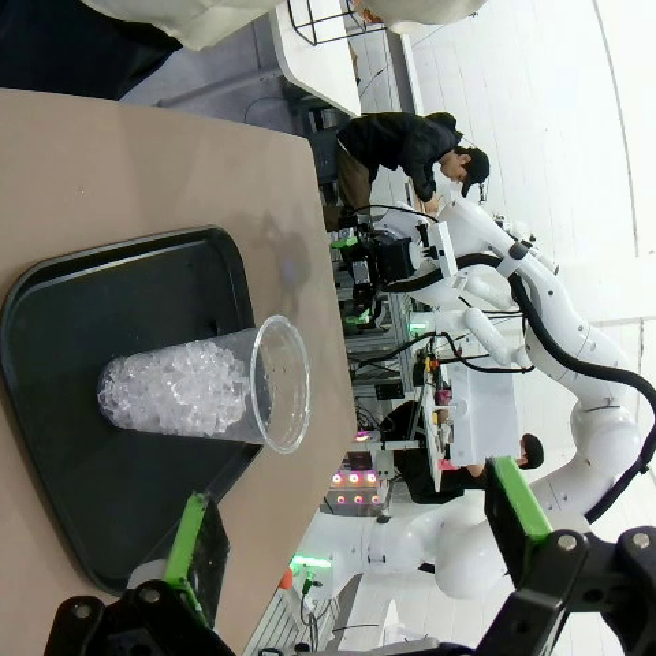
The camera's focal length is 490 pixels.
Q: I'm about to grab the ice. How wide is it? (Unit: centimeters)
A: 6.1 cm
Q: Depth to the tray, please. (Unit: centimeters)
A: 33.8 cm
